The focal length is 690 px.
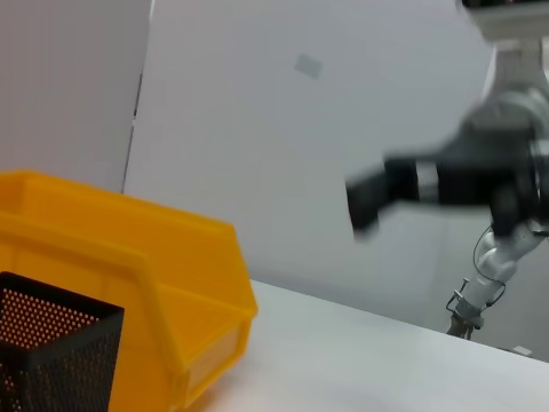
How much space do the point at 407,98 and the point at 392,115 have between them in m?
0.03

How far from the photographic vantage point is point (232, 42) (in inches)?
33.04

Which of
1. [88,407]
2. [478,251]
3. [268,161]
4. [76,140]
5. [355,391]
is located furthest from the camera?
[478,251]

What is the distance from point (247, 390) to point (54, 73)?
363 millimetres

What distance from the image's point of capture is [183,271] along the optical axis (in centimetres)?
54.4

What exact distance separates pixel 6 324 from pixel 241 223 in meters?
0.51

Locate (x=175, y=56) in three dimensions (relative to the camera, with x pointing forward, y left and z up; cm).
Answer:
(85.3, 11.9, 18.0)

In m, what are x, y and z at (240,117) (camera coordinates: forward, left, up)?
(0.850, 0.041, 0.108)

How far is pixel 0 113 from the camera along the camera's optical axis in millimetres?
625

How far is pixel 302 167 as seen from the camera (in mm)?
845

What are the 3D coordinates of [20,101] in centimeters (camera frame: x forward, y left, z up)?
(64.9, 23.1, 9.5)

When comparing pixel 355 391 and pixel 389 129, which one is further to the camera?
pixel 389 129

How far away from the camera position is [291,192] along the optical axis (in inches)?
33.53

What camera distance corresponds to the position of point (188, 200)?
2.879ft

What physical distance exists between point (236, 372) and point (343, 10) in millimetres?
450

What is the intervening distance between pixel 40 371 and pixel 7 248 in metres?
0.17

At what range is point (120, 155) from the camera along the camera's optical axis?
0.87 metres

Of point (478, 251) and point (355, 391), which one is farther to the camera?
point (478, 251)

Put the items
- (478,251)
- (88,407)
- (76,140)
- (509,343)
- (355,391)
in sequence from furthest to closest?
1. (509,343)
2. (478,251)
3. (76,140)
4. (355,391)
5. (88,407)

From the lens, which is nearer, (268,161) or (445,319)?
(268,161)

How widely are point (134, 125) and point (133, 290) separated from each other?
492 mm

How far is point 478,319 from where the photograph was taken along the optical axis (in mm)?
2026

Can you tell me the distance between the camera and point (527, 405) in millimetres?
624
